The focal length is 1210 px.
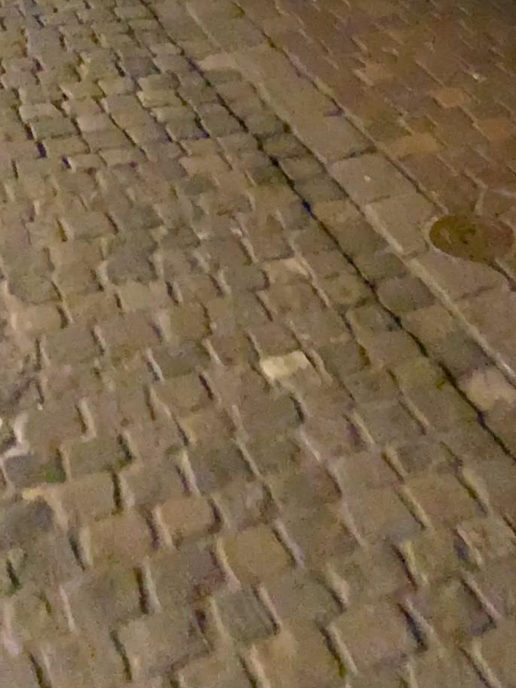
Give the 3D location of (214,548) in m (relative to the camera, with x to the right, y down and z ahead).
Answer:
(-0.06, 0.29, 1.79)

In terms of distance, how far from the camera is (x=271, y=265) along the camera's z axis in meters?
2.41

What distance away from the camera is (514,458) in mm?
1953

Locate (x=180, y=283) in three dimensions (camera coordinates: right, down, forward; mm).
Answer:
(-149, -119, 2352)

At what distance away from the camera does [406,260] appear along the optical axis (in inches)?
95.7

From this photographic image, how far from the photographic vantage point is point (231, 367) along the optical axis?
2.14m

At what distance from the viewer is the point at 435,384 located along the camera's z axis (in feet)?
6.93

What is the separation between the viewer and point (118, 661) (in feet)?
5.35

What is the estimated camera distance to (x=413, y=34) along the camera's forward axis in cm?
341

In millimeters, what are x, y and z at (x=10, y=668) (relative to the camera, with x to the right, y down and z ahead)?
(-310, 405, 1624)

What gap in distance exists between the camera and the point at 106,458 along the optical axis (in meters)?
1.94

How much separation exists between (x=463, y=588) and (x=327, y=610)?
0.20 meters

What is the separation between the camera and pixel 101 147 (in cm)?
282
